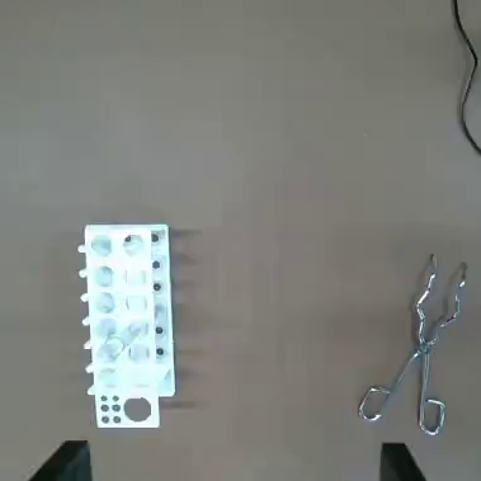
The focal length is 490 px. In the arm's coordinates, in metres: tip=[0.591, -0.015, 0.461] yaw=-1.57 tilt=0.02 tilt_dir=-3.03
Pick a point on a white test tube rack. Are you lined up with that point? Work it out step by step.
White test tube rack: pixel (125, 326)
Where the gripper would land: (263, 275)
Gap right in the picture ≈ -0.149 m
Gap up in the picture ≈ -0.043 m
Picture right, in the arm's axes = (cos(yaw), sin(yaw)) = (cos(-1.57), sin(-1.57)) = (0.001, -1.000)
Picture up, in the arm's axes = (-sin(yaw), cos(yaw)) = (1.000, 0.001)
Move = gap right * picture right + gap up * picture up = -0.149 * (0.001, -1.000) + (-0.043) * (1.000, 0.001) = (-0.043, 0.149) m
Goal = tip + move = (0.591, -0.015) + (-0.043, 0.149) = (0.548, 0.134) m
Distance to move = sqrt((-0.043)^2 + 0.149^2) = 0.155 m
Lined up (within 0.02 m)? 0.155 >= 0.02, so no
